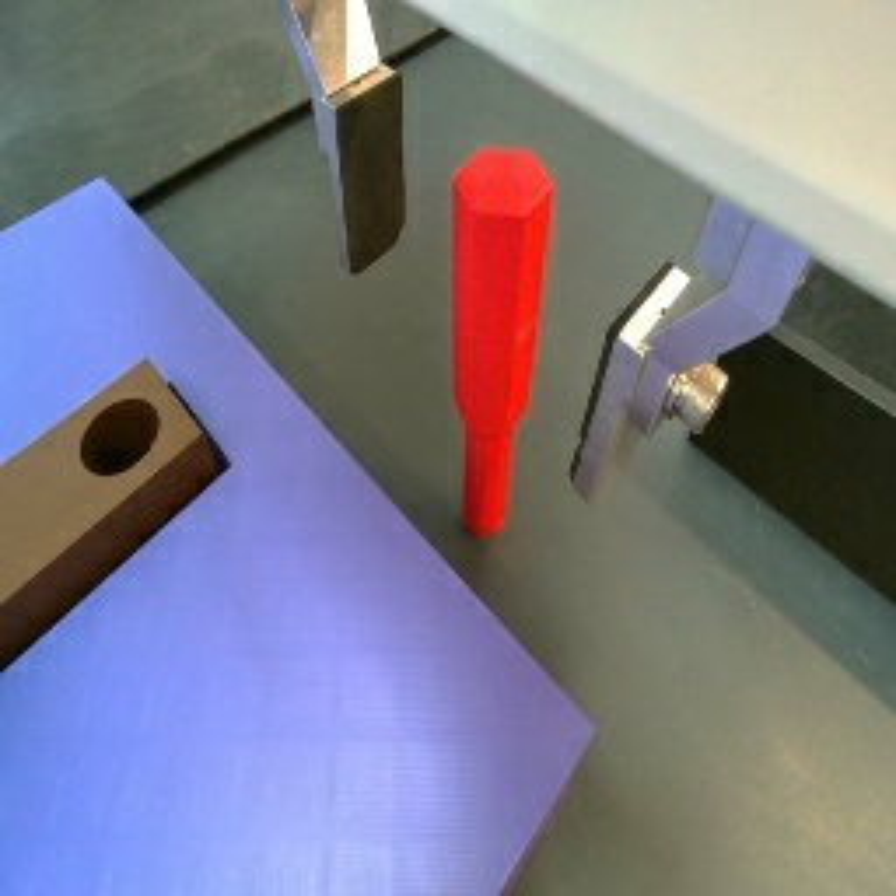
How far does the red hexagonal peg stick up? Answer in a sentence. The red hexagonal peg stands 9.9 cm high.
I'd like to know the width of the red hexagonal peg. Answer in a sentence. For the red hexagonal peg, the width is 2.0 cm.
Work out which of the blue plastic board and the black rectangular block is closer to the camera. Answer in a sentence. Between the blue plastic board and the black rectangular block, the one more in the foreground is the blue plastic board.
